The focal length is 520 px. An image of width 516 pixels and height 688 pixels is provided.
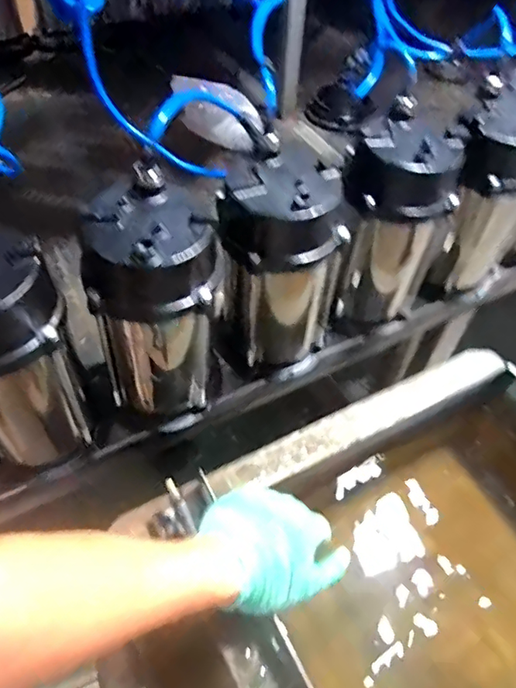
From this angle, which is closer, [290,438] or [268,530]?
[268,530]

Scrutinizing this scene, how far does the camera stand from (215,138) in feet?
3.167

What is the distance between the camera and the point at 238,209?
458 mm

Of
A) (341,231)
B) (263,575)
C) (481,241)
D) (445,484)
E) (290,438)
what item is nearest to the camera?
(263,575)

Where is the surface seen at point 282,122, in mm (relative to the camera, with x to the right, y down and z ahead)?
(49, -448, 1044)

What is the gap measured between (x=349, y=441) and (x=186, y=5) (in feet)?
3.299

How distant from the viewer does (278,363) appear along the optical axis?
63.0cm

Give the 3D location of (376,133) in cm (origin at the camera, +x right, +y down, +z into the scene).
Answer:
(12.2, -21.5, 52.7)

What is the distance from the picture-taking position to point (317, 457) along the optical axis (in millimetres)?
586

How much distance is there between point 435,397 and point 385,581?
0.236m

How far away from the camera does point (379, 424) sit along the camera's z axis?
24.32 inches

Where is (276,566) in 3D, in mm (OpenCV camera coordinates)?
(16, 190, 440)

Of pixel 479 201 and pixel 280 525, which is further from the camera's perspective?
pixel 479 201

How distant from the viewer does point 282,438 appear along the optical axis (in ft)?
1.970

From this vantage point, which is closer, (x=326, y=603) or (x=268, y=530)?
(x=268, y=530)

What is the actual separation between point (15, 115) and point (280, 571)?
0.977 metres

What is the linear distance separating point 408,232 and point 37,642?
1.690 ft

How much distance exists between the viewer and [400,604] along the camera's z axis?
62.3 centimetres

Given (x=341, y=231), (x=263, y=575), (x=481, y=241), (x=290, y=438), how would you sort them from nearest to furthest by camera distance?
(x=263, y=575) → (x=341, y=231) → (x=290, y=438) → (x=481, y=241)

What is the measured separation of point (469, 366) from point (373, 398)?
0.143m

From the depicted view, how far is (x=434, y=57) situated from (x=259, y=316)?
1.471ft

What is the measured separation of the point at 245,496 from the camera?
47.5 cm

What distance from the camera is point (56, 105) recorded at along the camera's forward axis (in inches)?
40.28
